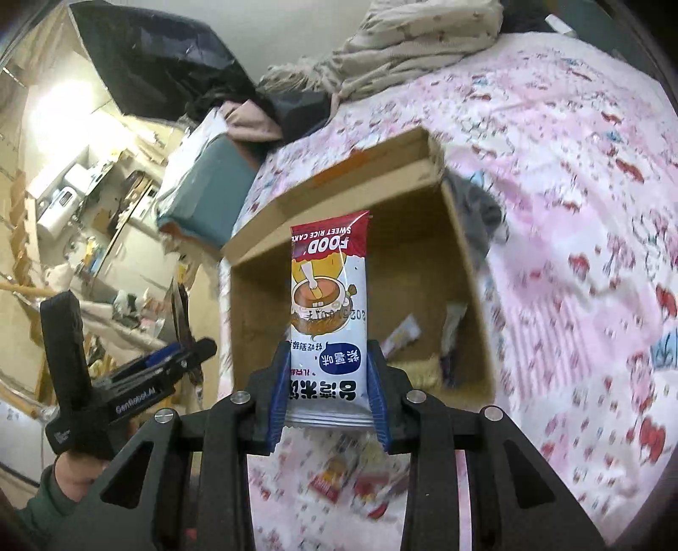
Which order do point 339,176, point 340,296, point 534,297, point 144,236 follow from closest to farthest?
point 340,296, point 534,297, point 339,176, point 144,236

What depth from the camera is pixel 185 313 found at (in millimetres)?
205

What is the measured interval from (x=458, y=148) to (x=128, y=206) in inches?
121.93

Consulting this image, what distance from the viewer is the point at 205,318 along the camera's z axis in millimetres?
1626

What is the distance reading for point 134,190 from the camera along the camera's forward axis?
87.23 inches

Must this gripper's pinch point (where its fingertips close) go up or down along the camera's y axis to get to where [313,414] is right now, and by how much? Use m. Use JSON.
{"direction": "down", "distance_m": 0.022}

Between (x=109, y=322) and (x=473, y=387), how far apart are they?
1653 millimetres

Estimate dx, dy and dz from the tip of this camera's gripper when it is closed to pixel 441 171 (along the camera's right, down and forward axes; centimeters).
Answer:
(9.4, -13.0, 6.3)

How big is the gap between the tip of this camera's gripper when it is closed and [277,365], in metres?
0.036

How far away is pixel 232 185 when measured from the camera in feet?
2.464

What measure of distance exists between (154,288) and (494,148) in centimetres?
280.3

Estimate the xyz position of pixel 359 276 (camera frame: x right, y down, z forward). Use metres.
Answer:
(0.013, -0.002, 0.111)

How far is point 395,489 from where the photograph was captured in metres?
0.202

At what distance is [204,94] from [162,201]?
49.7 cm

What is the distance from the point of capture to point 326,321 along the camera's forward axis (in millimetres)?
109

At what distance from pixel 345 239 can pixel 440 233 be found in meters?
0.203

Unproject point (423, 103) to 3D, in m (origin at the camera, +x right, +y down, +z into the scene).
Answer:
(0.234, -0.435, 0.498)

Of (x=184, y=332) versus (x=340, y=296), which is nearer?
(x=340, y=296)

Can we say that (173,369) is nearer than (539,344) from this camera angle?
Yes

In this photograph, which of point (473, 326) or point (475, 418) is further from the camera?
point (473, 326)

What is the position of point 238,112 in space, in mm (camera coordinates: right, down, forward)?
(-351, -665, 823)

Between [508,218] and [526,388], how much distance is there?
0.206m

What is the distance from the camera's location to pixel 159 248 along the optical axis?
2395 millimetres

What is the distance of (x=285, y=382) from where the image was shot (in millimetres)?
95

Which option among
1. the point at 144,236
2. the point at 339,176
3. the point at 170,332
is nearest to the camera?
the point at 339,176

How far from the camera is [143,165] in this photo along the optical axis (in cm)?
224.1

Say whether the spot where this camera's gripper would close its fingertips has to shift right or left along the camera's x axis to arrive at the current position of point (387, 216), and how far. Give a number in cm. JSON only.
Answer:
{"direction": "right", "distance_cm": 5.6}
